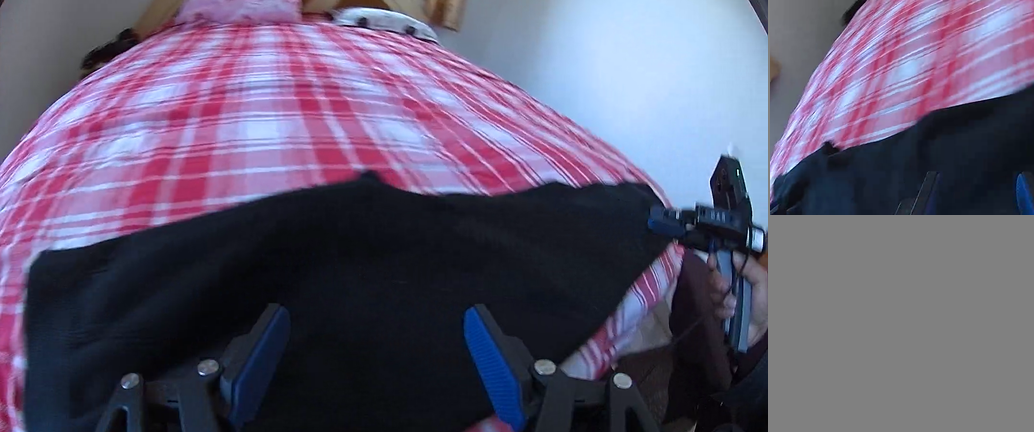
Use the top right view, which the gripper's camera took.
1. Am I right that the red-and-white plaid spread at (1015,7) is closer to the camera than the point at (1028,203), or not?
no
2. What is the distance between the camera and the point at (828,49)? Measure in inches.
79.0 inches
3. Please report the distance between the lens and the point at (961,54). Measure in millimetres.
258 millimetres
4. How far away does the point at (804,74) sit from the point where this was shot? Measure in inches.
69.3 inches
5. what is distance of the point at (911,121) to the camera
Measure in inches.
10.0 inches
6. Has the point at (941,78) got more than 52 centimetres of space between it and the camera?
no
